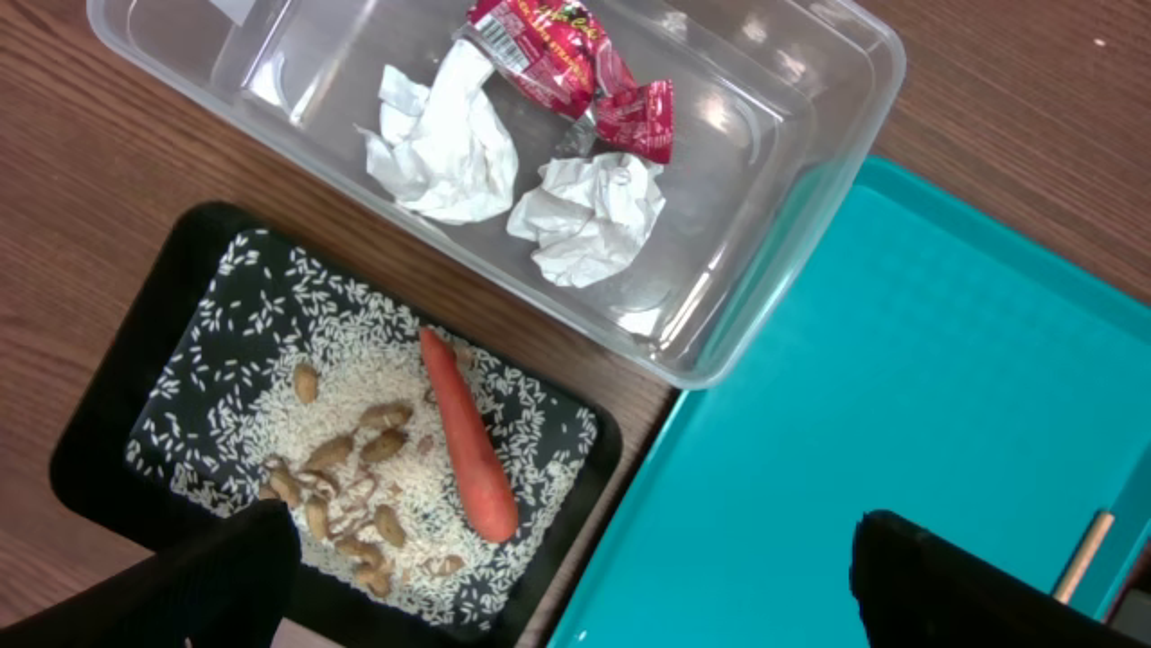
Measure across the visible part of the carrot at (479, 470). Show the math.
Real size ≈ 11.7 cm
Endpoints: (445, 342), (498, 540)
Size in the image = sqrt((498 - 445)^2 + (540 - 342)^2) = 205 px
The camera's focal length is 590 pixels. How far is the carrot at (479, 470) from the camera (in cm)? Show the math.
Distance from the camera = focal length * real size / size in the image = 590 * 11.7 / 205 = 33.7 cm
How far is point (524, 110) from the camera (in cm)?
34.4
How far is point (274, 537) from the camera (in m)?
0.089
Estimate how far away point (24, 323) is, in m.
0.342
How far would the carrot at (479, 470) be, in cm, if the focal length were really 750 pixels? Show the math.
Distance from the camera = focal length * real size / size in the image = 750 * 11.7 / 205 = 42.8 cm
